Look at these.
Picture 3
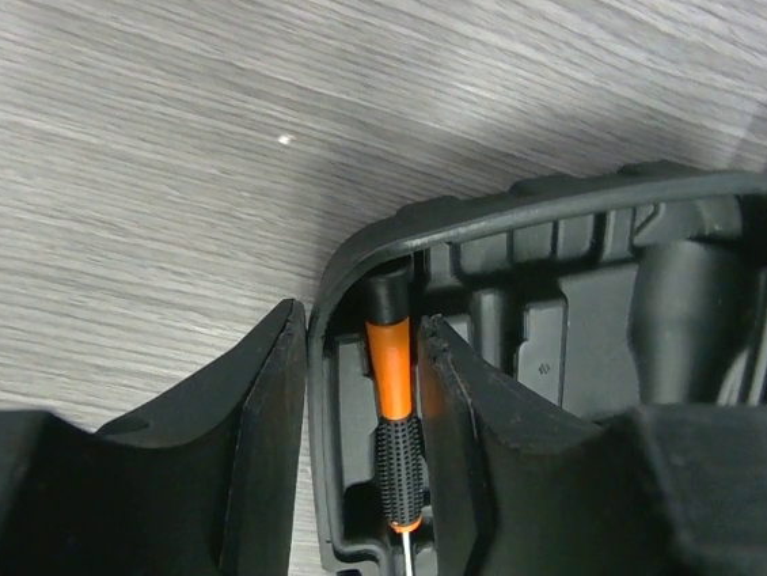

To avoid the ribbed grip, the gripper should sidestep left.
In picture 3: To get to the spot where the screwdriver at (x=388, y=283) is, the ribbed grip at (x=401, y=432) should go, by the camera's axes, 4 mm to the left, 42 mm up and 13 mm back.
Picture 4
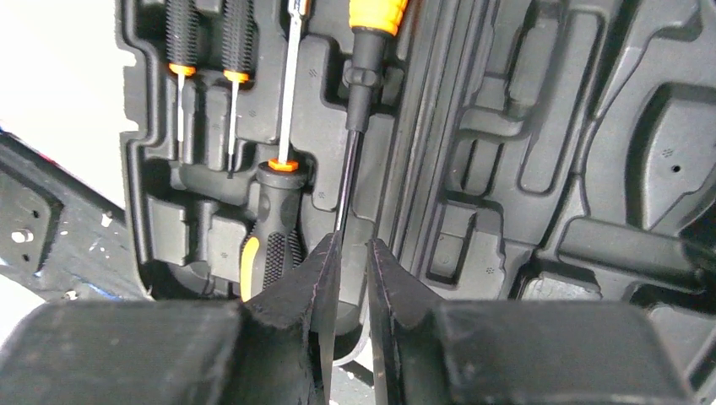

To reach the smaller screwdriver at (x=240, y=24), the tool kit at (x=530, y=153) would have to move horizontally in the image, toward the left.
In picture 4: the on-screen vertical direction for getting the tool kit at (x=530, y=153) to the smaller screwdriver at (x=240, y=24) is up
